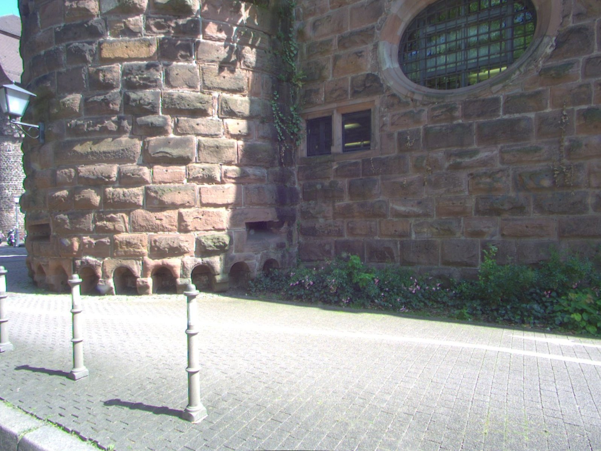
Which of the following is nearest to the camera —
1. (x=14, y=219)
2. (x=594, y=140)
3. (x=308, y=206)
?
(x=594, y=140)

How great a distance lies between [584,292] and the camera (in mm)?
5195

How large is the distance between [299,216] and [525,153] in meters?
4.28

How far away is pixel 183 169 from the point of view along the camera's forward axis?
6.76m

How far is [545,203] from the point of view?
594cm

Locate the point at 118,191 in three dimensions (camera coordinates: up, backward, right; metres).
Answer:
(0.59, -6.61, -3.31)

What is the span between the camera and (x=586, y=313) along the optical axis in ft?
15.7

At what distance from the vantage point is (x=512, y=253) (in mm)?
6148

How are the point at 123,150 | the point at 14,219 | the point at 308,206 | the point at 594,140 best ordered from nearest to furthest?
the point at 594,140, the point at 123,150, the point at 308,206, the point at 14,219

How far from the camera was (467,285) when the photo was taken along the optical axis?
638 centimetres

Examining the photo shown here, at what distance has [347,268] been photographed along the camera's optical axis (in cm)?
686

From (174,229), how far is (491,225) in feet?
18.2

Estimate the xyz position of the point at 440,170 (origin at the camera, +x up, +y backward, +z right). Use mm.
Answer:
(946, -6723, 2500)

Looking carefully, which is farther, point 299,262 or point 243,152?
point 299,262

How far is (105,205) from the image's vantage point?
6.67 meters

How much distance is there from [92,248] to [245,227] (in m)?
2.87

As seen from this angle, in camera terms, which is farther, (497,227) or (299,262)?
(299,262)

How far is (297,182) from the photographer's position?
8089 mm

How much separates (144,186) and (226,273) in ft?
7.08

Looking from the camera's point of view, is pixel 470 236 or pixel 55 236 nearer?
pixel 470 236

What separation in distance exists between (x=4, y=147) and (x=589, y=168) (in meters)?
43.5

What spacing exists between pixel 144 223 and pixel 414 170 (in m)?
5.05

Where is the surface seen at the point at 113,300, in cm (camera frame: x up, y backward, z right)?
(-127, -639, -331)
